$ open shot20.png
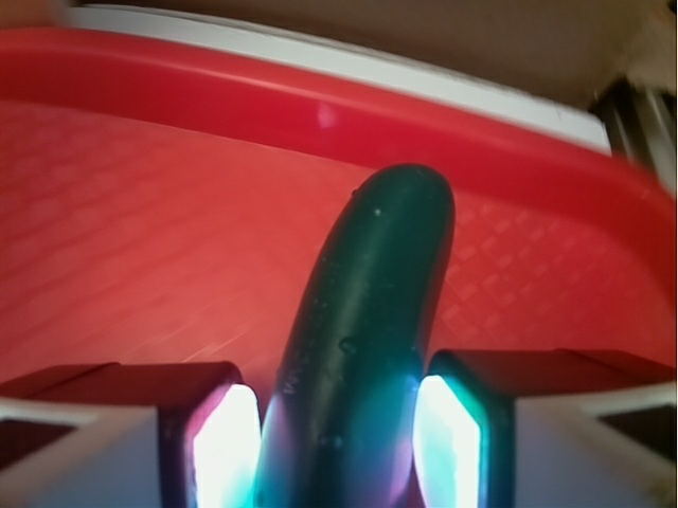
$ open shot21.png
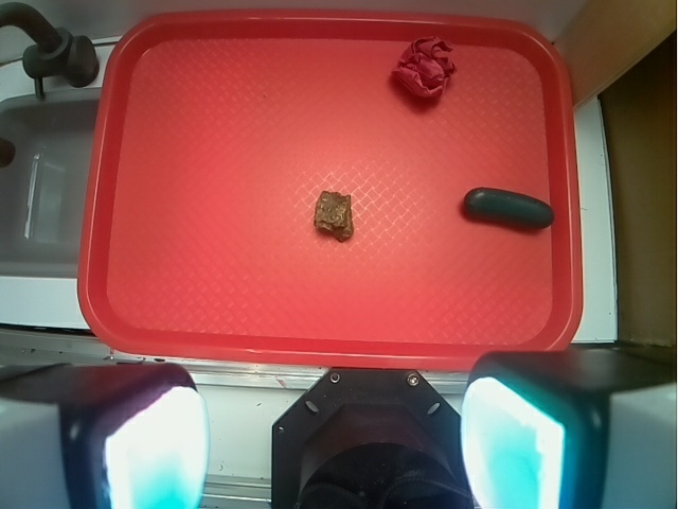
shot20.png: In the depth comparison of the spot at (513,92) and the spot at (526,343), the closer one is the spot at (526,343).
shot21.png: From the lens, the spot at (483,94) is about 25.9 cm away.
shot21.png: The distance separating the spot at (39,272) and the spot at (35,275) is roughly 0.5 cm.
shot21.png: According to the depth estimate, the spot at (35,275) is 26.9 cm from the camera.
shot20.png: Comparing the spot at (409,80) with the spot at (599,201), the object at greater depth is the spot at (409,80).
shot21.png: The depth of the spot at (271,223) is 25.3 cm.
